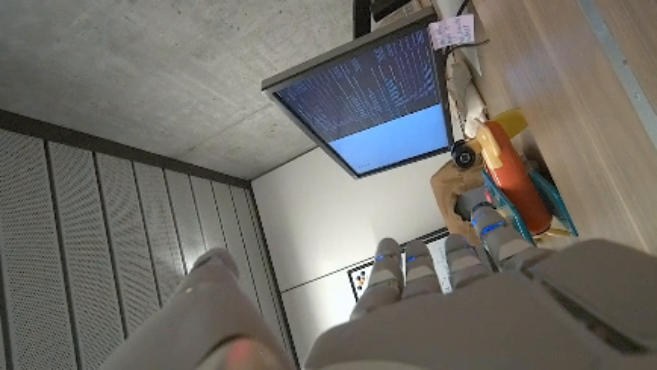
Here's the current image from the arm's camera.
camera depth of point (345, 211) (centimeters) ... 248
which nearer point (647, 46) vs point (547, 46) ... point (647, 46)
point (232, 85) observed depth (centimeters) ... 167
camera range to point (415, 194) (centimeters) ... 233
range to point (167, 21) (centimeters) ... 126
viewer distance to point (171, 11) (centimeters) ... 123
